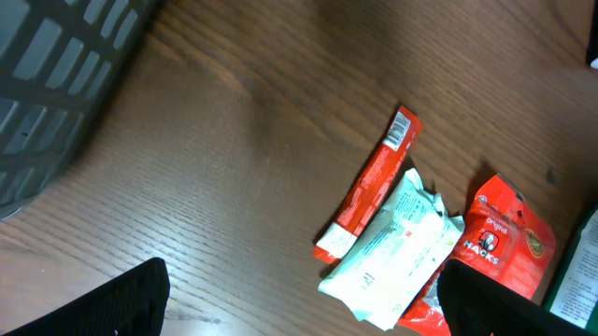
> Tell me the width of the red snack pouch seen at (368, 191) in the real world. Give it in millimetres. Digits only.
28
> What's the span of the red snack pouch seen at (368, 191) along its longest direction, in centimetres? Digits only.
15.3
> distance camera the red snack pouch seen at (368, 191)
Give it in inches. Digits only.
10.6
